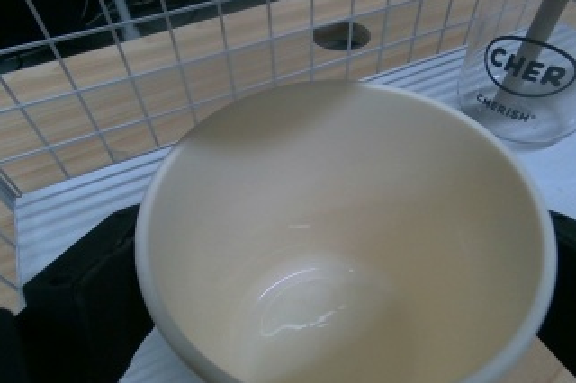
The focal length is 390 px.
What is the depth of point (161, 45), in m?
0.32
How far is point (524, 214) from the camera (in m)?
0.08
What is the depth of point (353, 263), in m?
0.13
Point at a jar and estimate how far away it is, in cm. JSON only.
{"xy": [533, 83], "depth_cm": 18.1}
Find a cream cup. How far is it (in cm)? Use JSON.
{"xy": [344, 254], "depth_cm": 13.0}
